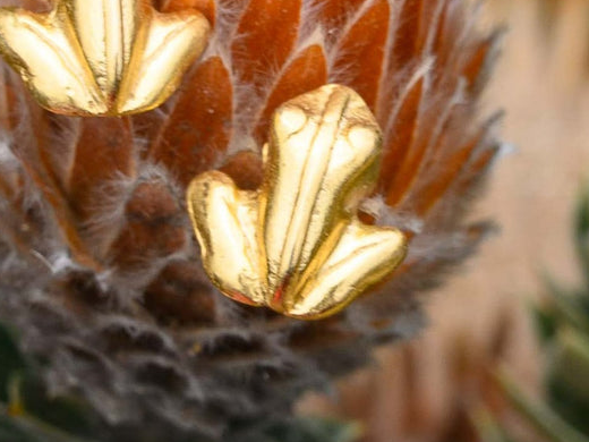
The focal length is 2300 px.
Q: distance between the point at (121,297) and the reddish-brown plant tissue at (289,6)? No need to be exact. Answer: My estimate is 18 millimeters.
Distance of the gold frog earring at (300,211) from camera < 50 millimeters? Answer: No.
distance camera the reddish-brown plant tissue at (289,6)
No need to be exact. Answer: I'd estimate 112 millimeters.
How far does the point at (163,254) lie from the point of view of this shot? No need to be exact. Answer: Roughly 115 millimeters from the viewpoint.
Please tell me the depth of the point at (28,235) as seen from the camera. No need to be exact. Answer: Approximately 119 millimeters.
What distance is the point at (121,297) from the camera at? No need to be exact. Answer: The camera is 117 millimeters from the point at (121,297).
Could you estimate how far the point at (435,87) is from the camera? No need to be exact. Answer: I'd say 117 millimeters.
